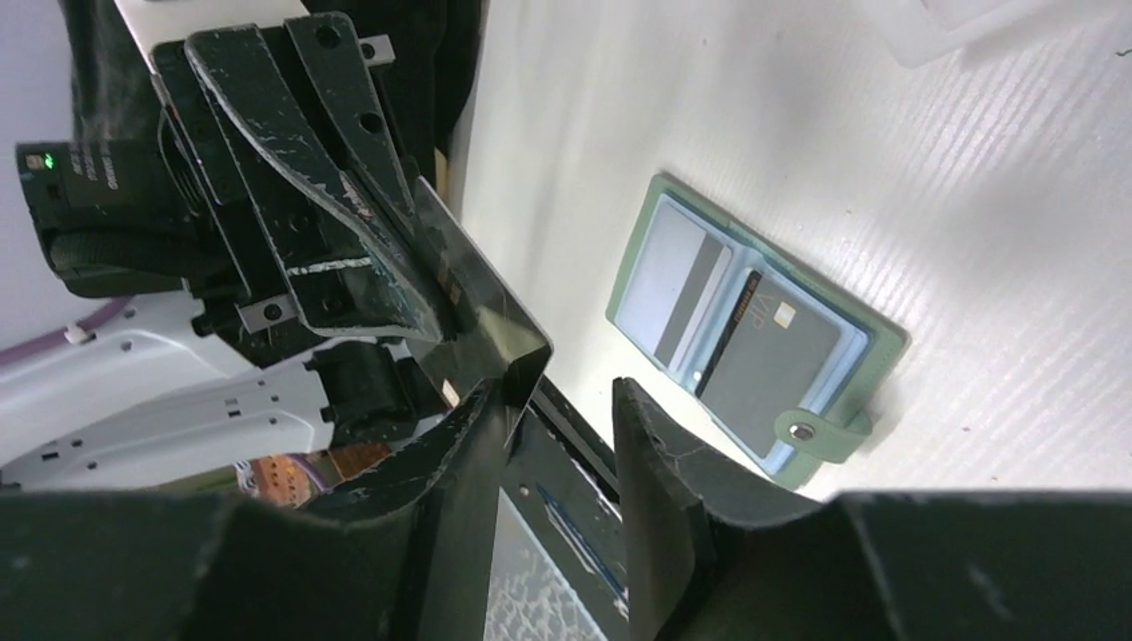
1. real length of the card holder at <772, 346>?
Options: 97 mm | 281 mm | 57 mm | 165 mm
165 mm
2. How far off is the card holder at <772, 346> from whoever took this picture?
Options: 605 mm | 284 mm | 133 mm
284 mm
